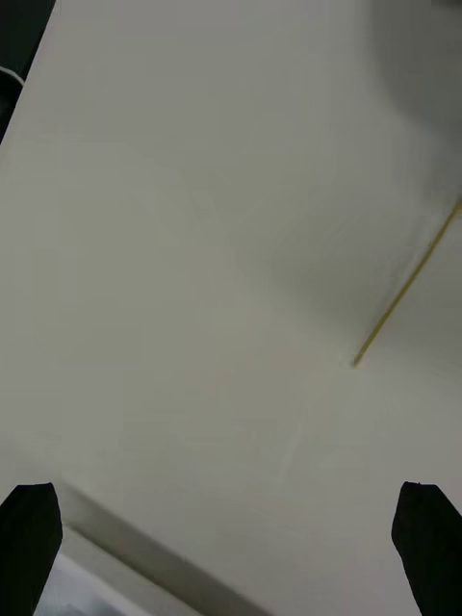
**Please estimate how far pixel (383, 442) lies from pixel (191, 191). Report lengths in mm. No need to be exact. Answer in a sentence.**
My estimate is 218 mm.

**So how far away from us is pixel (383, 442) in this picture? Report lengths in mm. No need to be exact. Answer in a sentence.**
I'd say 257 mm.

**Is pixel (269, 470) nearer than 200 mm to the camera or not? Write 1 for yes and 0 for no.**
0

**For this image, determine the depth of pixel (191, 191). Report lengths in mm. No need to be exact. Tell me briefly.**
261 mm from the camera.

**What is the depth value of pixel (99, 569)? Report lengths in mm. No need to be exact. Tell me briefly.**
Looks like 267 mm.

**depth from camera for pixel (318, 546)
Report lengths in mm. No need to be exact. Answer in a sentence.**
Pixel (318, 546) sits about 274 mm away.

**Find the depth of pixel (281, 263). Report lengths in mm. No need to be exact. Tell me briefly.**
Approximately 255 mm.

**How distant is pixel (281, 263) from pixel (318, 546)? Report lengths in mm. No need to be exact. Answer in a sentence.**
It comes to 208 mm.

